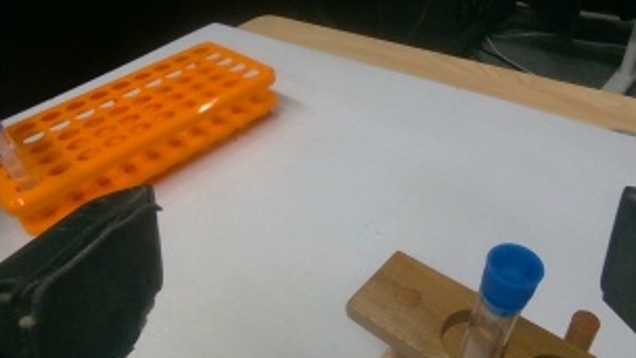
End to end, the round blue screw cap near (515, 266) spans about 0.8 inches.
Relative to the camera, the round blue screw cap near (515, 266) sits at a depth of 5.5 inches.
